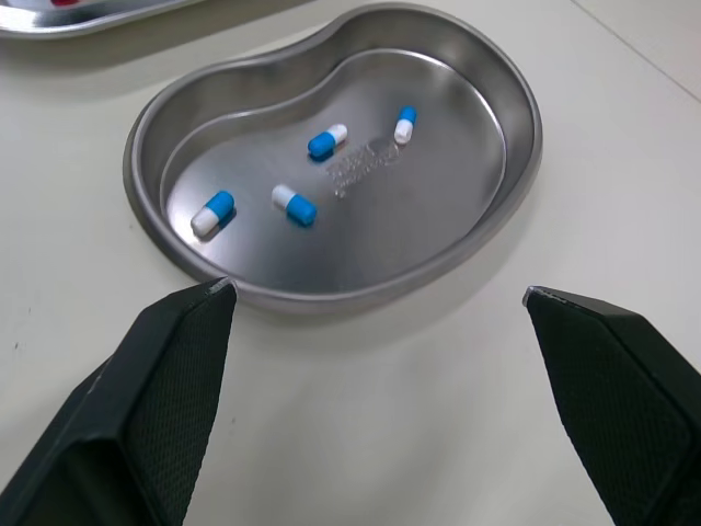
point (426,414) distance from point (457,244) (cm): 5.8
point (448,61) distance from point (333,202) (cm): 10.2
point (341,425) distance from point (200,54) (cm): 17.2
